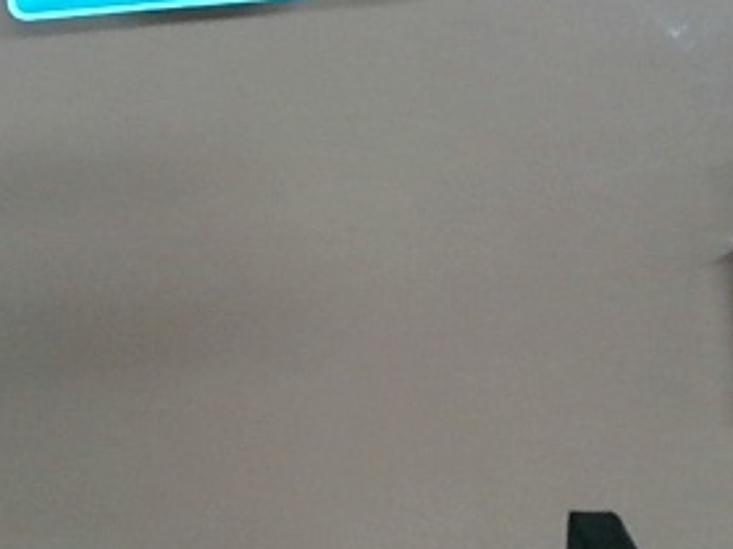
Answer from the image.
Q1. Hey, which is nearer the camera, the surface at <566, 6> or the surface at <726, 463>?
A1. the surface at <566, 6>

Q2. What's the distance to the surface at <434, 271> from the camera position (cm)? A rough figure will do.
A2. roughly 57 cm

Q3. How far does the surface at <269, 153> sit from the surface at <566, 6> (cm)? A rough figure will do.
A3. roughly 18 cm

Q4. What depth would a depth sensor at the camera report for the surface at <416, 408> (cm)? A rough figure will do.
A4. roughly 59 cm

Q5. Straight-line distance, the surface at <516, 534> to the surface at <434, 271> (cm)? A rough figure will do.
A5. roughly 17 cm

